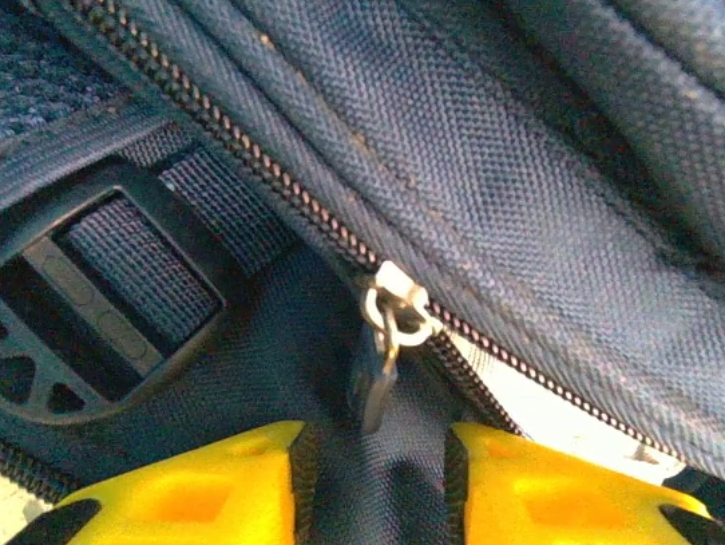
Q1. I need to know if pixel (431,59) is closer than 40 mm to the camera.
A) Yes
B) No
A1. B) No

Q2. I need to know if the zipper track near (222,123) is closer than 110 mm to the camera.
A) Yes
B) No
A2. A) Yes

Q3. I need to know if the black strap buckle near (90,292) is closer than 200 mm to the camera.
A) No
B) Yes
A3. B) Yes

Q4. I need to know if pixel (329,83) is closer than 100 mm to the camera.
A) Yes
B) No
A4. A) Yes

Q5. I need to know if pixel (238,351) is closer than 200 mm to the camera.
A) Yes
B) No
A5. A) Yes

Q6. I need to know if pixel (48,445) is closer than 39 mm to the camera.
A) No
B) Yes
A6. A) No

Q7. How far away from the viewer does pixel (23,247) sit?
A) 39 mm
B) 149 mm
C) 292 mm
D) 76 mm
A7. D) 76 mm

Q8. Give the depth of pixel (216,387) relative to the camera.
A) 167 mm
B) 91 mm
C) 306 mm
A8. B) 91 mm

